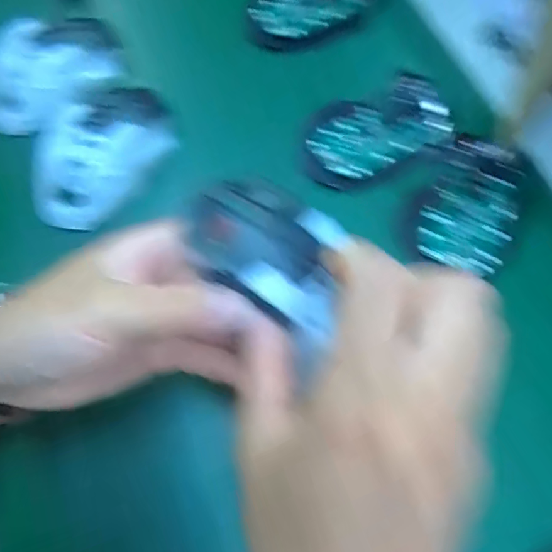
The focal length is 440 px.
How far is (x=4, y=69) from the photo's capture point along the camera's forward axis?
0.318 m

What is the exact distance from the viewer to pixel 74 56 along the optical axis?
31.8cm

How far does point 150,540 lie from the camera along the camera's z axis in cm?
27.6

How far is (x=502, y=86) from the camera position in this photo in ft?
1.061

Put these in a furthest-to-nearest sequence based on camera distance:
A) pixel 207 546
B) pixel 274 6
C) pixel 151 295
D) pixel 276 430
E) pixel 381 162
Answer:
pixel 274 6
pixel 381 162
pixel 207 546
pixel 151 295
pixel 276 430

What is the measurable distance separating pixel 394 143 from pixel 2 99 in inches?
11.37

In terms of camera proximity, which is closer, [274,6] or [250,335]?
[250,335]

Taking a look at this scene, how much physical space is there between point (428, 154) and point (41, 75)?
0.280m

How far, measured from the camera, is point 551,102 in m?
0.322

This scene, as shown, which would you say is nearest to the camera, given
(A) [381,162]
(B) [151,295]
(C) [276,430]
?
(C) [276,430]

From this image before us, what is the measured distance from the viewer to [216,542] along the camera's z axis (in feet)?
0.922

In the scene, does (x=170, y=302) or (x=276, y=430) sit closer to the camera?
(x=276, y=430)

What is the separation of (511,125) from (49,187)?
322mm

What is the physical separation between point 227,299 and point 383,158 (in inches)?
7.59

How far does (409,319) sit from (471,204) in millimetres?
198

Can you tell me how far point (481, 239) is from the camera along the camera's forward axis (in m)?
0.288

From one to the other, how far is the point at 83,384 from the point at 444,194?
9.93 inches

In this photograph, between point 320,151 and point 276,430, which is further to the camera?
point 320,151

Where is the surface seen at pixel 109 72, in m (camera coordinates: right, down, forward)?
(-0.128, -0.156, 0.338)

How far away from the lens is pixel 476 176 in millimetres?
305

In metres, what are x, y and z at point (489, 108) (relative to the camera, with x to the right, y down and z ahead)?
(0.151, -0.119, 0.314)

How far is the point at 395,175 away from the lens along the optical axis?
1.024ft

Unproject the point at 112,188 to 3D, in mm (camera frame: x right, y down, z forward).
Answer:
(-108, -58, 293)
